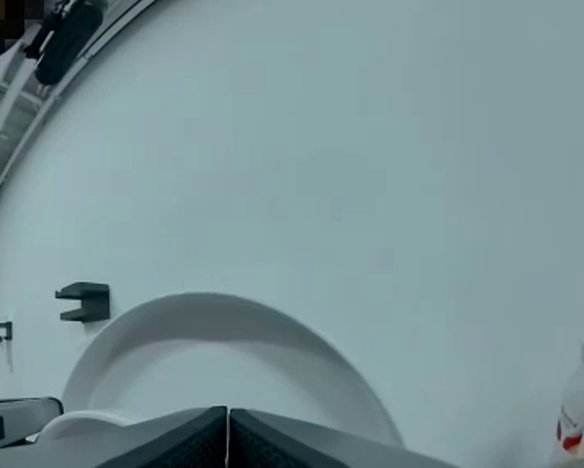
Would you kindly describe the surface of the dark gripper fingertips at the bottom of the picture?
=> Their dark inner surfaces have a fine, textured pattern.
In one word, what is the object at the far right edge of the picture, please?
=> Bottle
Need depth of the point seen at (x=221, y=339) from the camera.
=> It's 17.7 cm away.
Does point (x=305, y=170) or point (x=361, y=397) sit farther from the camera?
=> That's point (x=305, y=170).
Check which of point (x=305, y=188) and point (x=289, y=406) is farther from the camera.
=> The more distant is point (x=305, y=188).
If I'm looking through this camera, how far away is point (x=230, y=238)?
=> It's roughly 45.9 cm from the lens.
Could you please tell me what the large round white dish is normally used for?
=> Serving or holding food
